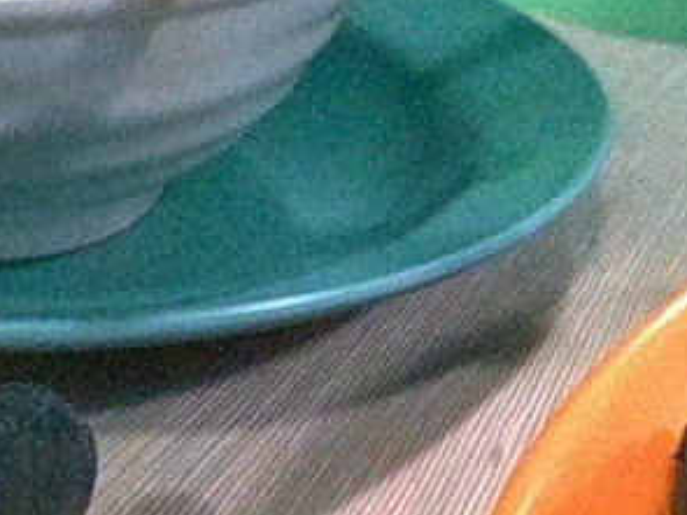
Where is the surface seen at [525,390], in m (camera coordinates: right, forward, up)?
(0.032, 0.168, -0.024)

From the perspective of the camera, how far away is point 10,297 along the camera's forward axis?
167 millimetres

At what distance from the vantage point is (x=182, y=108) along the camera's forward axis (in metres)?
0.14

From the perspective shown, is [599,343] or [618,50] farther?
[618,50]

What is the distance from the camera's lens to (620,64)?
1.062ft

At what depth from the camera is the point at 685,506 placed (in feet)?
0.31

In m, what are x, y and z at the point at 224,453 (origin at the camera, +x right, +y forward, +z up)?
(-0.019, 0.149, -0.032)

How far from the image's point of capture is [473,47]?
24.5 cm

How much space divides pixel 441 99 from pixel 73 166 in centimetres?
11.7

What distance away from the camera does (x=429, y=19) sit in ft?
0.86

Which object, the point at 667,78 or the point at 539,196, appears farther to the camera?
the point at 667,78

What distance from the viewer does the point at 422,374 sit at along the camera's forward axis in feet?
0.56

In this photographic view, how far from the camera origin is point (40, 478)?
0.282 feet

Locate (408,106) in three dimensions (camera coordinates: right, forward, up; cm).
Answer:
(1.6, 23.7, 3.6)

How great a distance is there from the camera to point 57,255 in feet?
0.59

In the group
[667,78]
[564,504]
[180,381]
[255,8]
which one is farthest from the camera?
[667,78]

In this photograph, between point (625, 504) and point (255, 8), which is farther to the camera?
point (255, 8)

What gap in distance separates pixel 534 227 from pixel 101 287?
0.262 ft

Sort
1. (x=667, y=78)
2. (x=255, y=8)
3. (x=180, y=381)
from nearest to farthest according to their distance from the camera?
(x=255, y=8), (x=180, y=381), (x=667, y=78)

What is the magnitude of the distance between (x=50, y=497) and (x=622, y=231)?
0.538ft

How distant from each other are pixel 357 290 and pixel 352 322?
5.6 cm

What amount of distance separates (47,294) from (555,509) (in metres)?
0.11

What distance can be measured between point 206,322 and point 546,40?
5.79 inches
